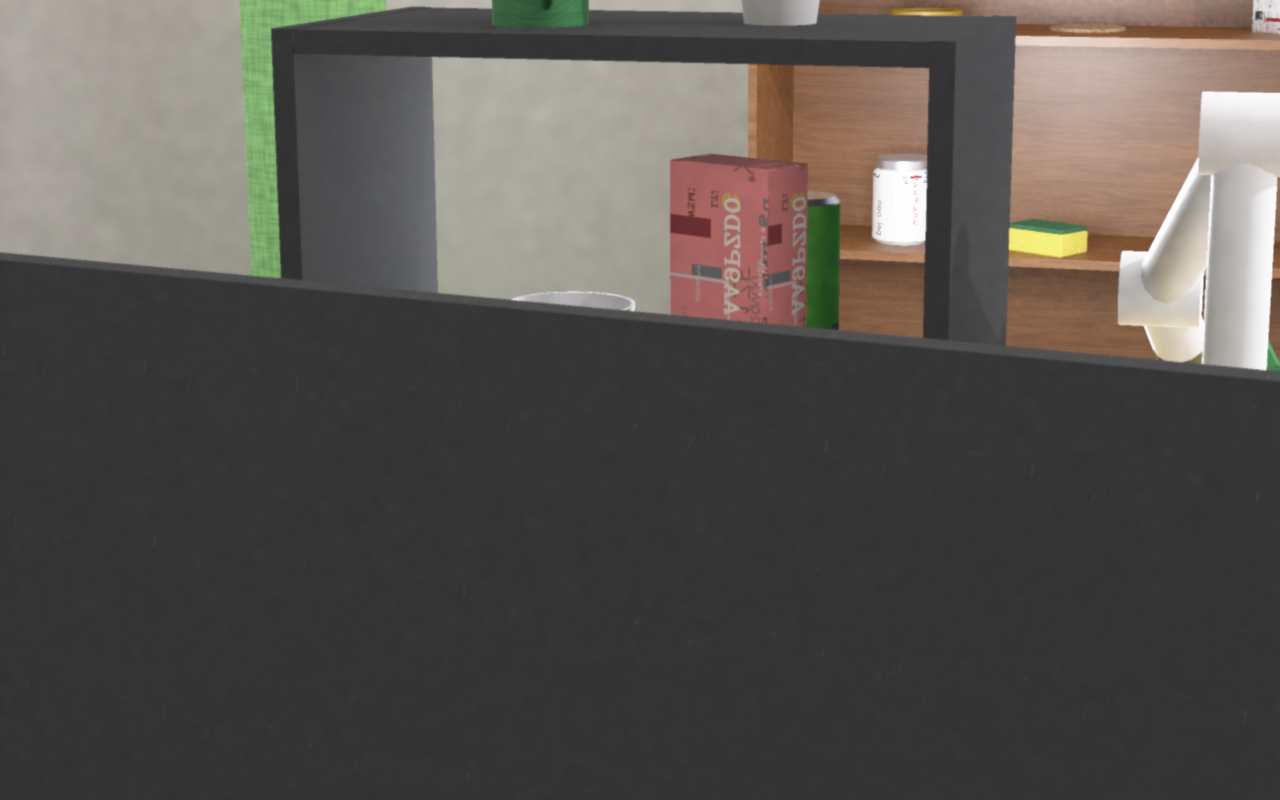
The estimated depth of the box at x=738, y=239 from the camera is 165 cm.
Between the spot at pixel x=426, y=28 and the spot at pixel x=647, y=715, the nearer to the camera turns out to be the spot at pixel x=647, y=715.
The Euclidean distance from the spot at pixel x=301, y=207 to the box at x=738, y=239 measures 33 cm.
Looking through the camera, the spot at pixel x=714, y=341 is about 111 cm away.
Of the spot at pixel x=1158, y=791 and the spot at pixel x=797, y=51, the lower depth value goes to the spot at pixel x=1158, y=791.
Seen from the camera, the spot at pixel x=335, y=130 lies at a depth of 177 cm.
